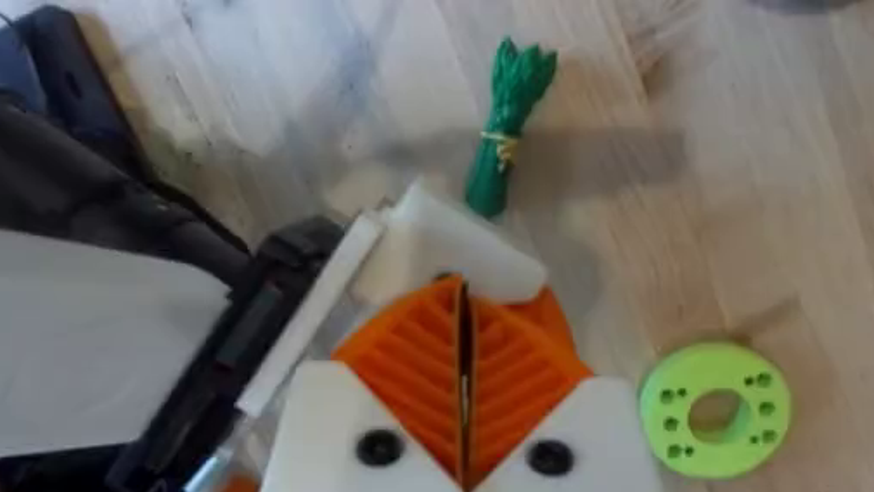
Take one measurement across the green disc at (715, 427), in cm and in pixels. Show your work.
Actual size ≈ 8.6 cm
Opposite edges: (715, 343), (715, 477)
Apparent size = 477 − 343 = 134 px
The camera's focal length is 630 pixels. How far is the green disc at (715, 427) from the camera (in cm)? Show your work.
Distance from the camera = focal length × actual size / apparent size = 630 × 8.6 / 134 = 40.4 cm
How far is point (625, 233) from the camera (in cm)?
38.5
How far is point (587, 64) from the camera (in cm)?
36.4
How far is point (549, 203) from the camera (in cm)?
38.2
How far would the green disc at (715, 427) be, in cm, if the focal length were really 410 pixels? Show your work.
Distance from the camera = focal length × actual size / apparent size = 410 × 8.6 / 134 = 26.3 cm
